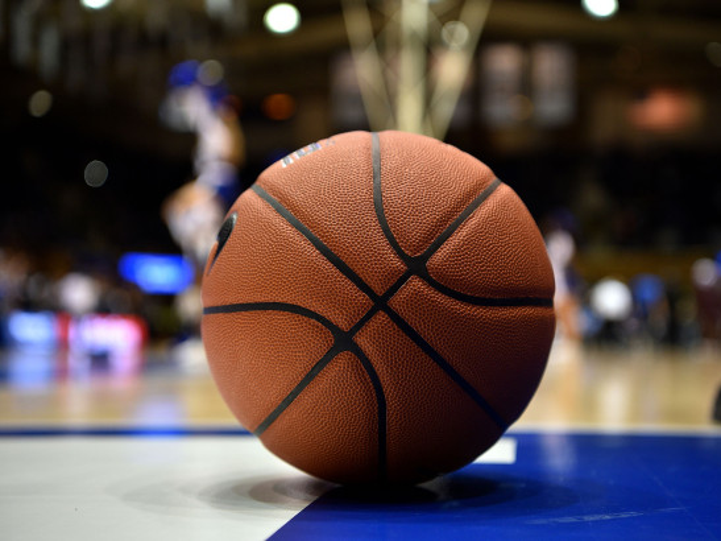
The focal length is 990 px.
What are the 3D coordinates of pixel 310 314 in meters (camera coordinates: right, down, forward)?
(-0.11, 0.09, 2.12)

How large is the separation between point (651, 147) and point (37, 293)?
12.8m

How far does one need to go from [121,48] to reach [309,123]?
5.75 m

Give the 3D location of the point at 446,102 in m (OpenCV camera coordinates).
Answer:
(1.79, -3.52, 20.74)

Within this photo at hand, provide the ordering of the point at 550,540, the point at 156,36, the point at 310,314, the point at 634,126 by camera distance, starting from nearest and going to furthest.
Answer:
the point at 550,540 < the point at 310,314 < the point at 156,36 < the point at 634,126

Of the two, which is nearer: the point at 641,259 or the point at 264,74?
the point at 641,259

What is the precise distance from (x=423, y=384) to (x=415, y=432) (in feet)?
0.35

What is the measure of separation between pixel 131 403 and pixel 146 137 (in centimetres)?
1969

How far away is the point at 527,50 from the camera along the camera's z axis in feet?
69.8

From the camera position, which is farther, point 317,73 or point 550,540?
point 317,73

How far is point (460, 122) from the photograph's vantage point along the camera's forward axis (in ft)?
71.3

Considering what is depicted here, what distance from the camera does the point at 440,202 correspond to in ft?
7.18

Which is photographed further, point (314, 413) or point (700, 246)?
point (700, 246)

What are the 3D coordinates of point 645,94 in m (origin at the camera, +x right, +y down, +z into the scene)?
(6.28, -3.88, 21.81)

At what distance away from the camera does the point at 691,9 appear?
1847cm

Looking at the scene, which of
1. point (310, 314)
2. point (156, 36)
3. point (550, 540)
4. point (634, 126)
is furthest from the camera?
point (634, 126)

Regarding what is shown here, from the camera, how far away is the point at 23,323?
50.5 ft

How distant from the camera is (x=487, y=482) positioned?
2441 mm

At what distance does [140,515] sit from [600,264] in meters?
17.4

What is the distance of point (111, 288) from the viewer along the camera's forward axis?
17.9 metres

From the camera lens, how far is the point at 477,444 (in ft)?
7.31

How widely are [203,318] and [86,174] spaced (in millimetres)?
19902

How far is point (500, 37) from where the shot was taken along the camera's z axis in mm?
20412
